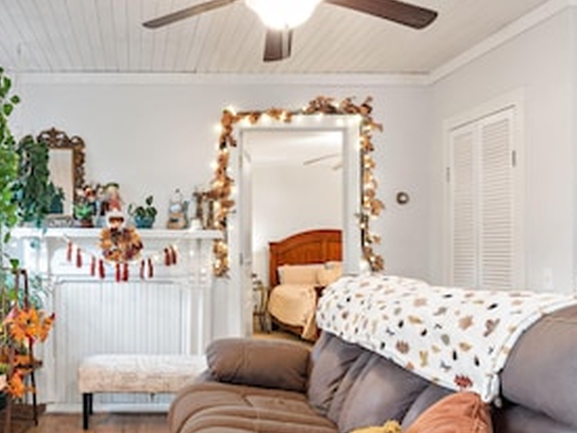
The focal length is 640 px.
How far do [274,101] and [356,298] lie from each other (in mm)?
2473

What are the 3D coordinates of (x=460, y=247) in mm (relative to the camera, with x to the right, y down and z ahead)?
(1154, 231, 4836)

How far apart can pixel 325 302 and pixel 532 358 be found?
1.66 metres

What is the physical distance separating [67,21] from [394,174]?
2693 mm

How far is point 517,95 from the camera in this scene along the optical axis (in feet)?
13.9

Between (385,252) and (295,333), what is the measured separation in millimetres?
3502

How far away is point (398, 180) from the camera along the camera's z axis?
5.17 m

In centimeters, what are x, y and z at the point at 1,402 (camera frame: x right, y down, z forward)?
(-179, 117, 369)

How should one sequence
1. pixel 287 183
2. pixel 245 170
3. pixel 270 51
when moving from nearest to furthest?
pixel 270 51
pixel 245 170
pixel 287 183

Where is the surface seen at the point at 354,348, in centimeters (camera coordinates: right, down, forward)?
(26, 57, 286)

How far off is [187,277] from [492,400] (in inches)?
125

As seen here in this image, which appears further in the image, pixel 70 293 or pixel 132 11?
pixel 70 293

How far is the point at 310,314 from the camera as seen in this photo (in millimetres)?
7680

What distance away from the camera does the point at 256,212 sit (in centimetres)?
945

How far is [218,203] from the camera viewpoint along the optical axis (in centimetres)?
479

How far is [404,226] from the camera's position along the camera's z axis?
516cm

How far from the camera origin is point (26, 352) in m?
3.84

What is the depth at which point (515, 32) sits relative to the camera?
425 centimetres

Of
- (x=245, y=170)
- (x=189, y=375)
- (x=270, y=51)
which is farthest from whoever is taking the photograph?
(x=245, y=170)

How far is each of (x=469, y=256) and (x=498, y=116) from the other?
0.95m

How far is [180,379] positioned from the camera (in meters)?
4.03

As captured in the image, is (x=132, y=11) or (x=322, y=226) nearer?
(x=132, y=11)

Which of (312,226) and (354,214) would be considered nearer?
(354,214)
